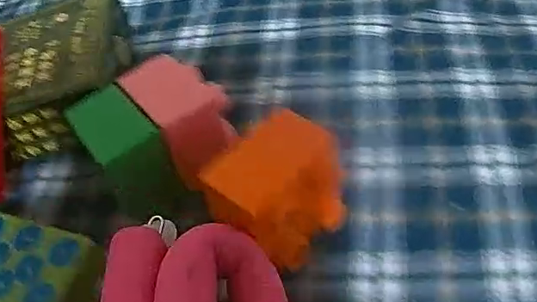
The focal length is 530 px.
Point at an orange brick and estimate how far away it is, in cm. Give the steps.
Pixel: (274, 185)
Edge pixels: (240, 229), (330, 132)
Span in pixels = √((330 − 240)² + (229 − 132)²) = 132 px
True span ≈ 3.4 cm
Distance = focal length × true span / span in pixels = 530 × 3.4 / 132 = 13.7 cm
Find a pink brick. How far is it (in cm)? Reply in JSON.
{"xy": [180, 107], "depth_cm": 15.4}
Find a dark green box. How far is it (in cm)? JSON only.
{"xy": [59, 56], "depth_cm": 18.7}
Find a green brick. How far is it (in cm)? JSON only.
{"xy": [120, 138], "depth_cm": 15.2}
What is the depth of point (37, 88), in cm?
18.0
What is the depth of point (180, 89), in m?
0.159
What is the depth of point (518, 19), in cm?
18.8
